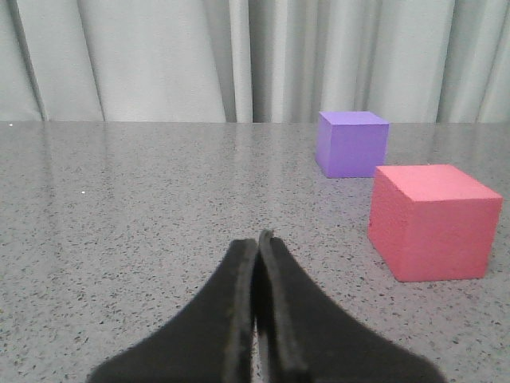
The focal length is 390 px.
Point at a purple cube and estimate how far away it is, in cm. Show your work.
Position in the image: (351, 143)
Opposite edges: (316, 144), (386, 144)
Size in the image = 386 - 316 = 70 px
Real size ≈ 7.9 cm
Depth = focal length × real size / size in the image = 390 × 7.9 / 70 = 44.0 cm
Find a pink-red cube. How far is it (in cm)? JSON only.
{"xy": [432, 221], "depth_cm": 24.0}
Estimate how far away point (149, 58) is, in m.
0.609
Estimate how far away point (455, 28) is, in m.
0.621
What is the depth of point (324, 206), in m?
0.360
